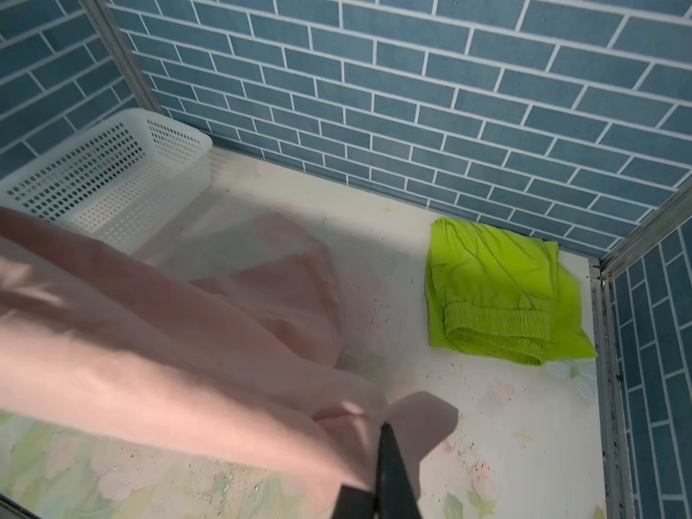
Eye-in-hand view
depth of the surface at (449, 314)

504 millimetres

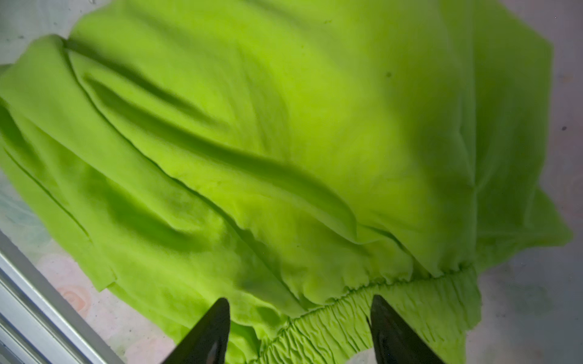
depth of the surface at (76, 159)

122 millimetres

